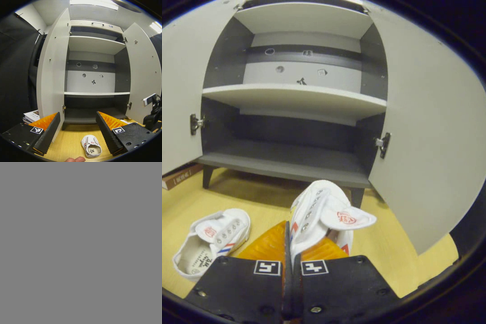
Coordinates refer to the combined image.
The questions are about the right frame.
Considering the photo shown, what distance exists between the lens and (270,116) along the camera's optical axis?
1.639 feet

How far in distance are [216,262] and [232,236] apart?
0.554 ft

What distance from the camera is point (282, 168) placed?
301 mm

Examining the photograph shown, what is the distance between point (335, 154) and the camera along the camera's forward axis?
1.552 feet

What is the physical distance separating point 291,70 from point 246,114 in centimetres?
28.0

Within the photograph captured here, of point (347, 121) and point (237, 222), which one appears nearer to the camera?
point (237, 222)

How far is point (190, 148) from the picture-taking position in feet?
0.780

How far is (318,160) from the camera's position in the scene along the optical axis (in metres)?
0.385

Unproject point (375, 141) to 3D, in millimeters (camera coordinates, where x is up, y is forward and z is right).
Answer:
(52, 309, 120)

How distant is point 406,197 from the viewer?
198mm

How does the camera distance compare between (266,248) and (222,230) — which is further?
(222,230)

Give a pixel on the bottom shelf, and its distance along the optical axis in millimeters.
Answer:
[284, 159], 348 millimeters

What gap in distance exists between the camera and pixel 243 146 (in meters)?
0.404

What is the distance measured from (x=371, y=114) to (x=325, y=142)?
9.23 inches

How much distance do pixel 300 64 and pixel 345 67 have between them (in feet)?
0.618

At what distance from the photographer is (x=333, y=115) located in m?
0.489

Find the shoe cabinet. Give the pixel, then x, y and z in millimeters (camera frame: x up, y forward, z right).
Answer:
[293,101], at (185, 348, -73)

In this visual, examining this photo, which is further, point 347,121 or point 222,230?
point 347,121

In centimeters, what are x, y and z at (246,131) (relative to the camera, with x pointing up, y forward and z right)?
(14.4, 51.0, -30.8)

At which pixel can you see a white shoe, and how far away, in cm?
(322,211), 12.6 cm
